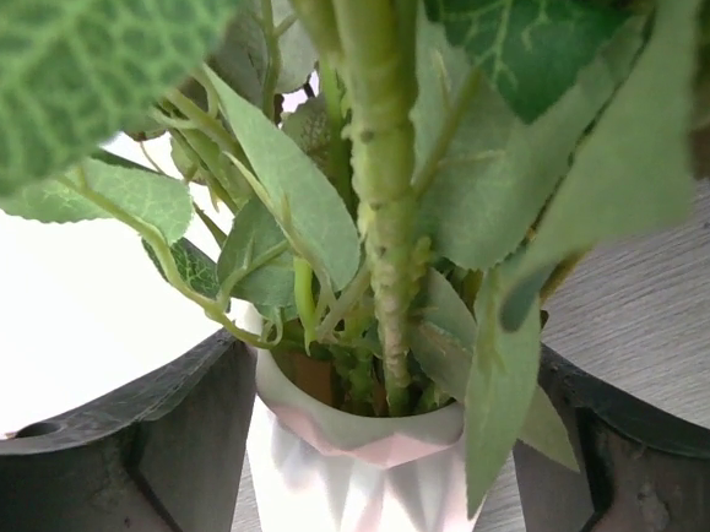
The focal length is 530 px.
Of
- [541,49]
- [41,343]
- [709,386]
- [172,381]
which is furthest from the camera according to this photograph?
[41,343]

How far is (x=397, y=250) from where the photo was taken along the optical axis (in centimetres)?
7.8

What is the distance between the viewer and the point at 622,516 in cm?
6.6

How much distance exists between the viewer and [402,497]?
0.122 metres

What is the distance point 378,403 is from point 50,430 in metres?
0.071

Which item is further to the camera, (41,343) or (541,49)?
(41,343)

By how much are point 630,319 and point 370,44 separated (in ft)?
0.938

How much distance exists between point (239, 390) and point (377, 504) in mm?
42

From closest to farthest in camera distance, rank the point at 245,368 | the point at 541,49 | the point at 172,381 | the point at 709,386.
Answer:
the point at 541,49 < the point at 172,381 < the point at 245,368 < the point at 709,386

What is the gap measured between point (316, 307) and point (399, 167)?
0.180ft

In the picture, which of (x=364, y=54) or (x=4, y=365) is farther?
(x=4, y=365)

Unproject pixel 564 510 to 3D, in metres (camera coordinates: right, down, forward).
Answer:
(0.036, 0.042, 0.087)

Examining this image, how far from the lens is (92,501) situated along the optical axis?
0.207ft

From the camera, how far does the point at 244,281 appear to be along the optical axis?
0.391ft

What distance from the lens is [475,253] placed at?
2.90 inches

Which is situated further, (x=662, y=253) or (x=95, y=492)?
(x=662, y=253)

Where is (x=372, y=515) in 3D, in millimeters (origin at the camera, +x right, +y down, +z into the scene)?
(4, 59, 124)

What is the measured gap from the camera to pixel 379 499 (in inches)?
4.81

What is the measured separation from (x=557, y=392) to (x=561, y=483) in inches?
0.61

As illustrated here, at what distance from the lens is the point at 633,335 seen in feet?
0.929

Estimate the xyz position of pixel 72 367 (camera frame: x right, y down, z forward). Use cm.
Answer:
(-21.9, 7.9, 42.5)

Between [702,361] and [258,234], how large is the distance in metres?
0.257

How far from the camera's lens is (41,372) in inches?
16.57
